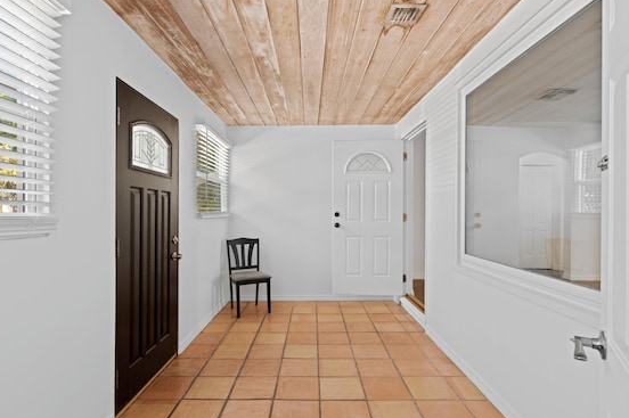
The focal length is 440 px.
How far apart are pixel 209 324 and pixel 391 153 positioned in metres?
2.95

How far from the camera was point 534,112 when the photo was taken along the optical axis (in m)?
2.27

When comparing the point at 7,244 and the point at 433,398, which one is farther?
the point at 433,398

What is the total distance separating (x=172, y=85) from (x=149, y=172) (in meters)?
0.90

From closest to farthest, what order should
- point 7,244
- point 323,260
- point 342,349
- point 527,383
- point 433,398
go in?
point 7,244
point 527,383
point 433,398
point 342,349
point 323,260

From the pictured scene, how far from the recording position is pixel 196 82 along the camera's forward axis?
12.2 feet

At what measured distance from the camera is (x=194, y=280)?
4031 mm

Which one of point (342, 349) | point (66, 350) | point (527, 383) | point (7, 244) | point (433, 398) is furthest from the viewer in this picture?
point (342, 349)

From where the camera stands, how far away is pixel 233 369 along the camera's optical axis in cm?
327

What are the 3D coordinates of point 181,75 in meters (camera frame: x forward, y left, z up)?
(3.54, 1.10, 1.10)

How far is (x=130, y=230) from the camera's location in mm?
2638

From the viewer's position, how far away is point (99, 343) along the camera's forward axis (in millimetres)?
2245

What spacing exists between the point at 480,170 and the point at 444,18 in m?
1.03

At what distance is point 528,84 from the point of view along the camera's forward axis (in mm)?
2357

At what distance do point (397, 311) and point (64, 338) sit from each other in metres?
3.87

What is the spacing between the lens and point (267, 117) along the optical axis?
519 cm

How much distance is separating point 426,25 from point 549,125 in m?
0.96

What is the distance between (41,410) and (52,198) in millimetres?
865

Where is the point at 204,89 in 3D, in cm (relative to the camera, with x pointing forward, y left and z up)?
(393, 101, 109)

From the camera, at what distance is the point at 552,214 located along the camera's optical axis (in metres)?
2.13

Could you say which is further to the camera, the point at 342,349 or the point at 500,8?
the point at 342,349

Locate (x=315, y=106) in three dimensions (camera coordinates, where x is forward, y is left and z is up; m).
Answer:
(4.63, 0.00, 1.09)

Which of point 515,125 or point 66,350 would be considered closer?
point 66,350
